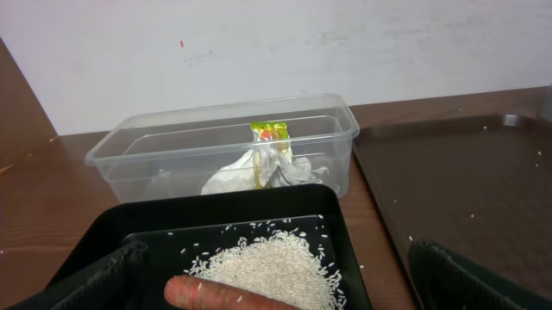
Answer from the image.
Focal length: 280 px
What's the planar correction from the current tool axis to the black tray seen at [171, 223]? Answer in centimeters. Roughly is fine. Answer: 13 cm left; 15 cm down
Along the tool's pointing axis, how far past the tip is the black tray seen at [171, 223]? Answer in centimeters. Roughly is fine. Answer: Roughly 20 cm
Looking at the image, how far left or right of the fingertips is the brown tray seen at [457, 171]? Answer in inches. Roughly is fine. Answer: 10 in right
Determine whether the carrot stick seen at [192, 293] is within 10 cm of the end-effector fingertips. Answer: No
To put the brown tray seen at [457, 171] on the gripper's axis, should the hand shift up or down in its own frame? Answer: Down
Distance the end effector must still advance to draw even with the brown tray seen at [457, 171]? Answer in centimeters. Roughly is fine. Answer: Roughly 26 cm
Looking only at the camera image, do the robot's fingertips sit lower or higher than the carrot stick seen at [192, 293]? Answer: Higher
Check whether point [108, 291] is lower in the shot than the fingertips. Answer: Yes
